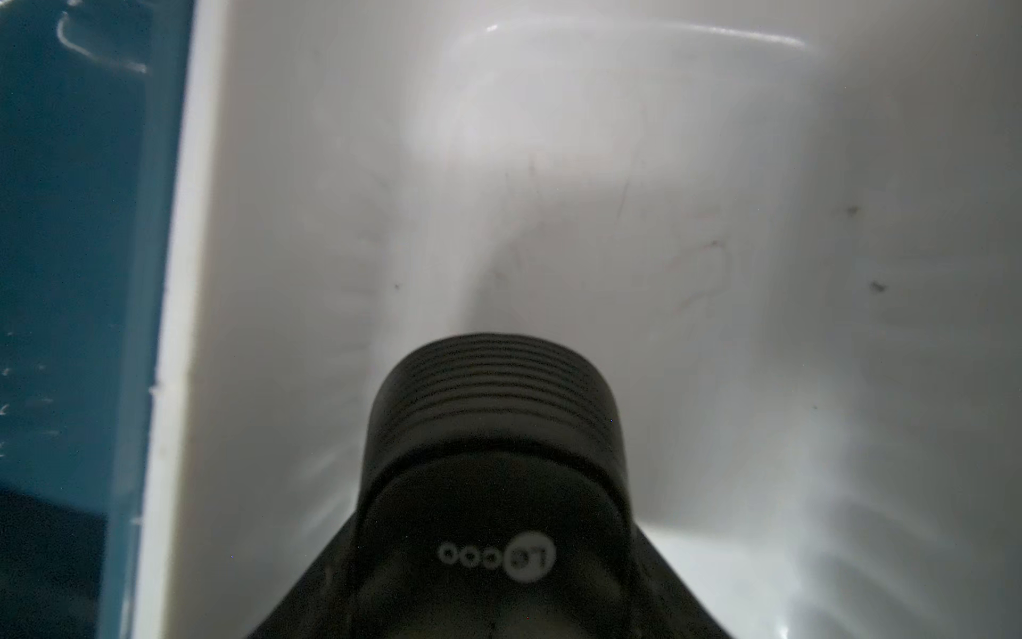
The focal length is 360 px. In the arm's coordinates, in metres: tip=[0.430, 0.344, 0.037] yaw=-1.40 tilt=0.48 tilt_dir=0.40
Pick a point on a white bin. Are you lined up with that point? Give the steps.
White bin: at (711, 191)
Spot straight below the gripper: (502, 488)
Error right in the picture ≈ 0.059 m
Error up in the picture ≈ 0.085 m
Picture right, in the arm's axes = (cos(yaw), sin(yaw)) = (cos(-1.40), sin(-1.40)) = (0.170, -0.985)
Picture up, in the arm's axes = (-sin(yaw), cos(yaw)) = (0.985, 0.170)
Move = error right · picture right + error up · picture up = 0.059 · (0.170, -0.985) + 0.085 · (0.985, 0.170) = (0.094, -0.044) m
Goal = tip + move = (0.430, 0.344) + (0.094, -0.044) = (0.524, 0.300) m
Distance to move = √(0.094² + (-0.044)²) = 0.104 m
Lined up (within 0.02 m)? 0.104 ≥ 0.02, so no
